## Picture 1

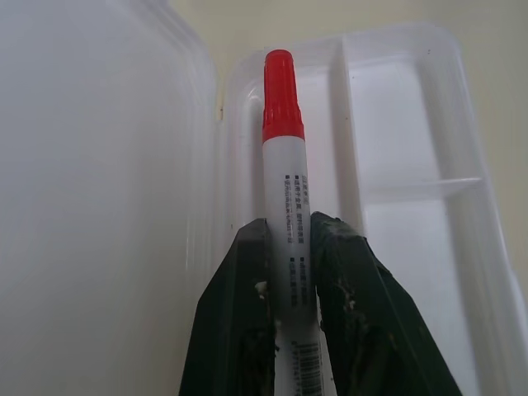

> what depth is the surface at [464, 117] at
about 129 millimeters
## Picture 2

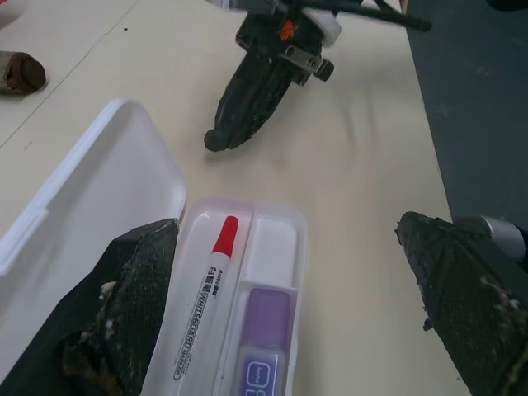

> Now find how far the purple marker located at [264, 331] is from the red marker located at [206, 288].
about 47 millimeters
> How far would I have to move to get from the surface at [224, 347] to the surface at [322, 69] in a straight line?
about 205 millimeters
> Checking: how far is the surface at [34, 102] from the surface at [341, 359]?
about 357 millimeters
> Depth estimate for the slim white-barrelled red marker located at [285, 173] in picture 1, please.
about 95 millimeters
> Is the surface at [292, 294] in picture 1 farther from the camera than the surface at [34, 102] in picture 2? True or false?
false
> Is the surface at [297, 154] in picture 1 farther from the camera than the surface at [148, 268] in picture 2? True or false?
true
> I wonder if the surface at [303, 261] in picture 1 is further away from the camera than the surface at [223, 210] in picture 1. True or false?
false
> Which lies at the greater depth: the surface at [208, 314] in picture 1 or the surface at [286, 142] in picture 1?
the surface at [286, 142] in picture 1
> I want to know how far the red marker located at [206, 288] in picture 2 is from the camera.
about 205 millimeters
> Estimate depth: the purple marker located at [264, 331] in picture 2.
about 180 millimeters
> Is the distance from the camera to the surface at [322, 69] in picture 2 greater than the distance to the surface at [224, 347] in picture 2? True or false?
true
